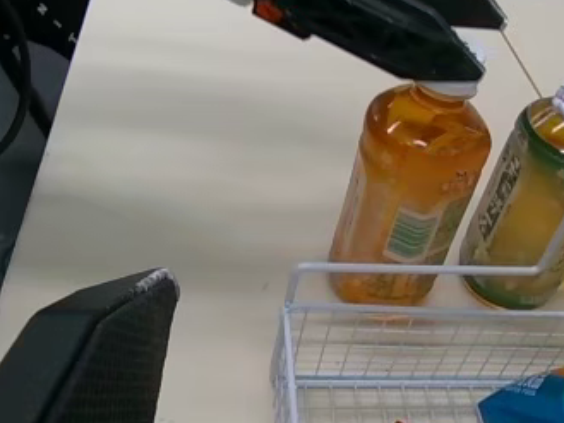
### Depth check: is the spot at (x=278, y=12) in front of the spot at (x=35, y=324) from the camera's point of view? Write 1 for yes and 0 for no.
0

### Which is the closer of the two, the spot at (x=124, y=28) or the spot at (x=239, y=393)?
spot at (x=239, y=393)

### Depth to the spot at (x=378, y=144), please. Answer in m. Round it.
0.30

### Please report the distance between the lens and the spot at (x=366, y=377). Answer in m. Round it.
0.33

### So how far away from us is the spot at (x=408, y=319) in this picture (m)? Round it.
0.35

### Distance, the spot at (x=408, y=319) to the spot at (x=124, y=28) (m)? Round it.
0.34

